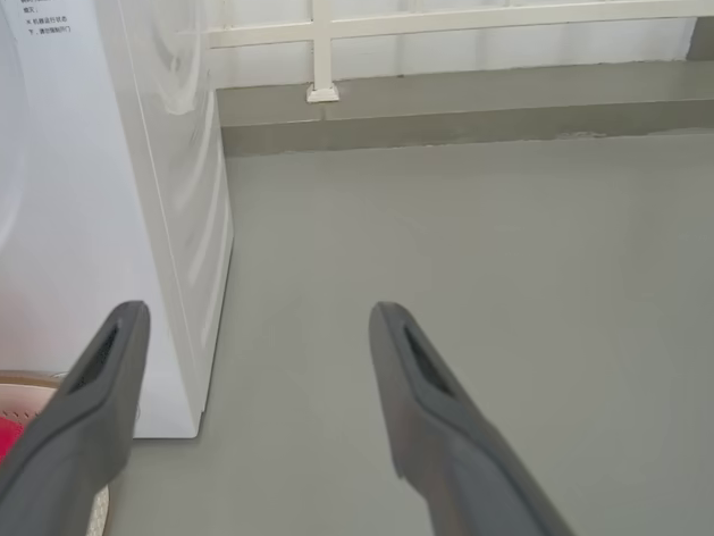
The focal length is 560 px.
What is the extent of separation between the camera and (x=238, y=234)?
89.5 centimetres

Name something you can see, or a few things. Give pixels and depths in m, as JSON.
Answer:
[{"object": "white railing", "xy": [536, 13], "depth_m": 1.139}]

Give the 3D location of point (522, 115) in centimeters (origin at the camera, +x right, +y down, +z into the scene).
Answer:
(33.0, -31.2, 119.8)

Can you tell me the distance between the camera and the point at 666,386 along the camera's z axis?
692mm

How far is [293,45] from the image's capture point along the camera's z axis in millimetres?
1143

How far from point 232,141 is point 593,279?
67.3 centimetres

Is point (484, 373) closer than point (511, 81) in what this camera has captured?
Yes

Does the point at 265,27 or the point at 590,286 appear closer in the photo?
the point at 590,286

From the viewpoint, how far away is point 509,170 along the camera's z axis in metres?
1.091

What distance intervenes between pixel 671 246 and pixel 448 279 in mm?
335

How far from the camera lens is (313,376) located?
676 mm

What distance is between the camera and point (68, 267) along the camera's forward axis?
42.3 cm

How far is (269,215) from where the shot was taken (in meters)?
0.943

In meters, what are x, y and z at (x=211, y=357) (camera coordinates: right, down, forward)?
(-0.176, 0.110, 0.660)

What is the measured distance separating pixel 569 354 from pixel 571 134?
65.6 centimetres

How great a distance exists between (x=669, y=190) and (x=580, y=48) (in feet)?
1.491

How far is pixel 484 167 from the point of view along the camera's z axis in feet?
3.620

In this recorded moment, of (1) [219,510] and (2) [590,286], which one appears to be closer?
(1) [219,510]
